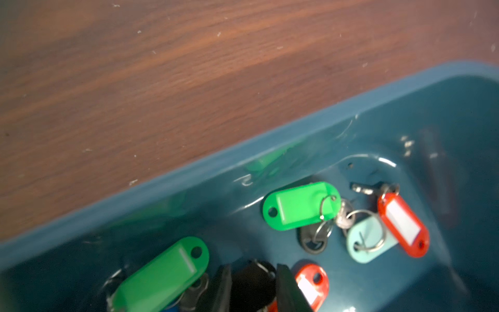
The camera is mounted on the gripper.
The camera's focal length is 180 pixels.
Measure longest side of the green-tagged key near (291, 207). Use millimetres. 49
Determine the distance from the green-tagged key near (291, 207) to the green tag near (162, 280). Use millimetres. 78
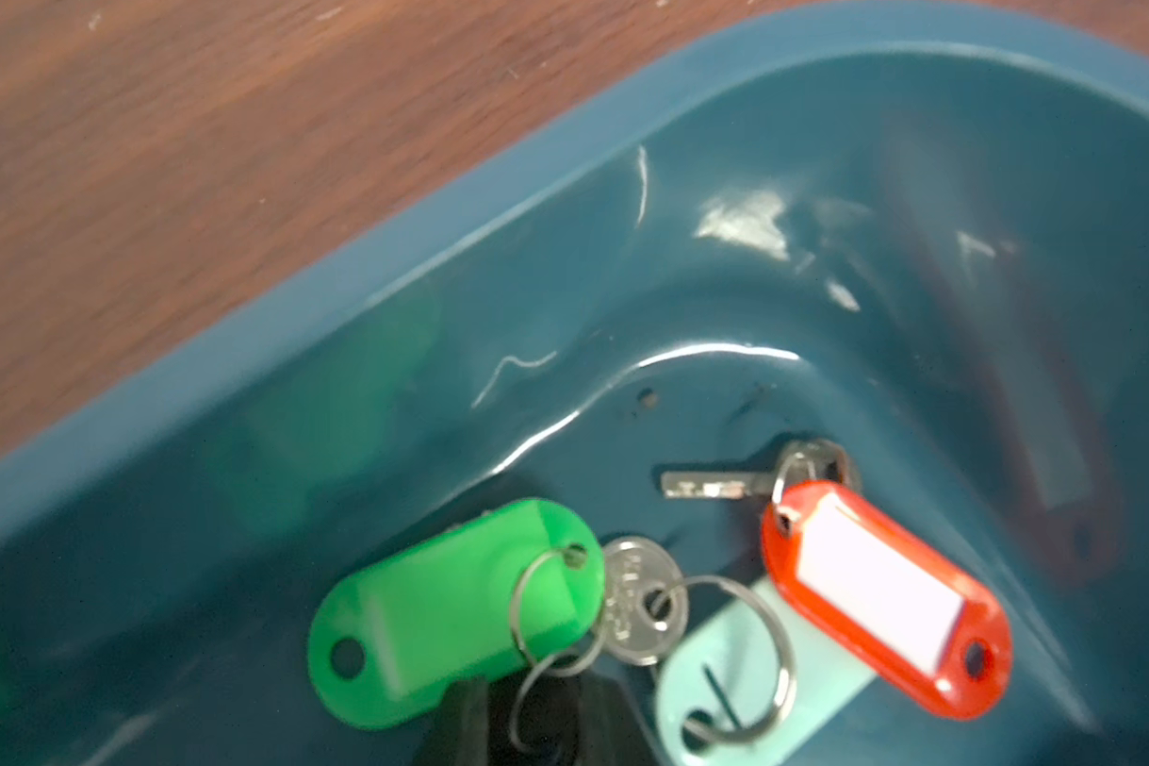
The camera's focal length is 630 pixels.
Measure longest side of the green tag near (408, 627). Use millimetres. 47
